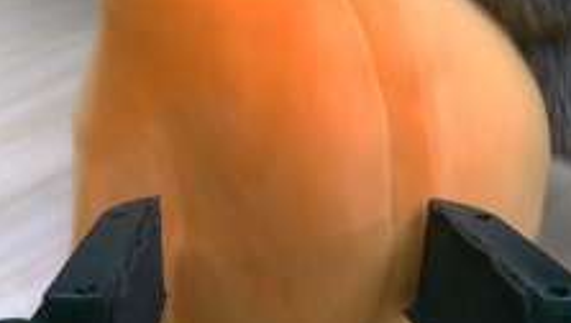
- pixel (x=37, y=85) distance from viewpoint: 0.233 m
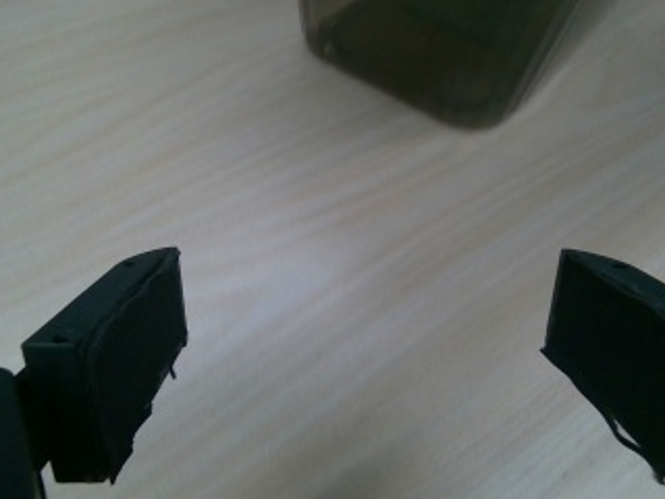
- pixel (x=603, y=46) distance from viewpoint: 0.269 m
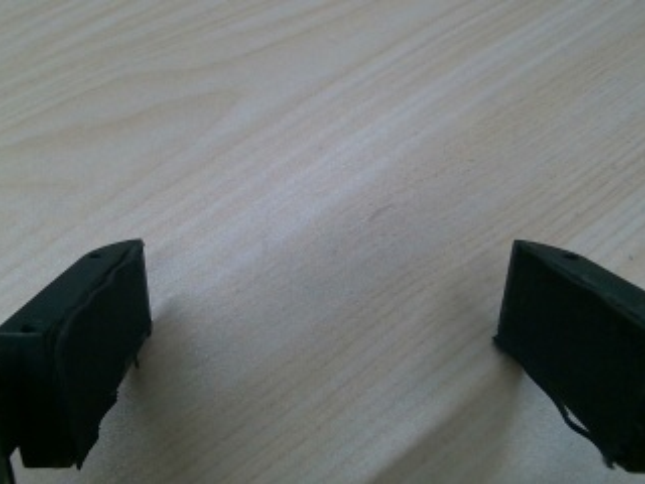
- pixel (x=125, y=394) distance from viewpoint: 0.094 m
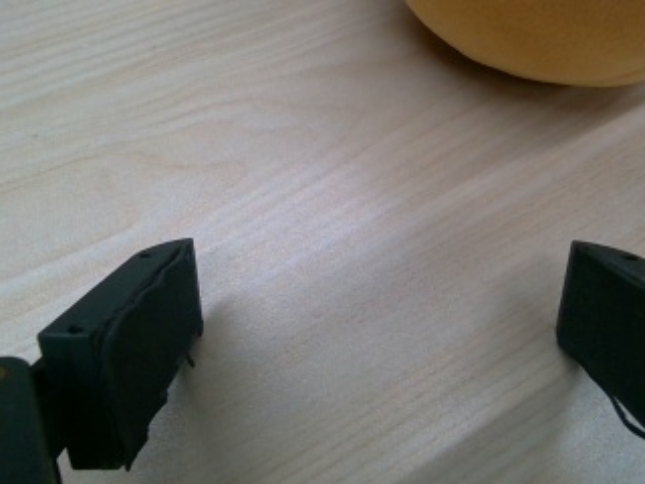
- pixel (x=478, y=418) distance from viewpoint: 0.093 m
